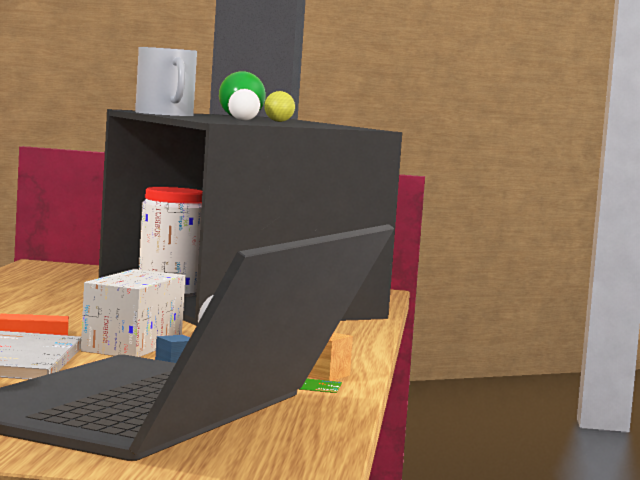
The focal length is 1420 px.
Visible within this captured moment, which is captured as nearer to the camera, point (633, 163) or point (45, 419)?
point (45, 419)

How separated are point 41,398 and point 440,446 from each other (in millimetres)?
2799

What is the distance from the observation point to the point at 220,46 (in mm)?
2872

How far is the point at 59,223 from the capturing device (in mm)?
2259

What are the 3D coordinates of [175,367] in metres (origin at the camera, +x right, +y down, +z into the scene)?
(-0.116, 0.102, 1.137)

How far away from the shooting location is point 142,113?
6.427 feet

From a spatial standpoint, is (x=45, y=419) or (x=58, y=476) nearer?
(x=58, y=476)

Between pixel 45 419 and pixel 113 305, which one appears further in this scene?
pixel 113 305

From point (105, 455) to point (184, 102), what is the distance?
881 millimetres

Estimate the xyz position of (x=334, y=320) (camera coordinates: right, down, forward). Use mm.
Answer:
(14, 80, 1404)

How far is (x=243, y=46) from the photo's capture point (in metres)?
2.868

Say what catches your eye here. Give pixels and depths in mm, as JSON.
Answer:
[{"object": "jar", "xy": [172, 233], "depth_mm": 1933}, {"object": "ball", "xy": [279, 106], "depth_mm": 1971}]

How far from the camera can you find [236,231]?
180.0 cm

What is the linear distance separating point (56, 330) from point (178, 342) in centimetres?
21.2

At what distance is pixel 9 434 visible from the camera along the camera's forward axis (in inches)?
47.66

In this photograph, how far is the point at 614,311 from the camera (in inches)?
168.65

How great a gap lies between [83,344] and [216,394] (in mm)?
388

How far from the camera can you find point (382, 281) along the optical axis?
1.930 meters
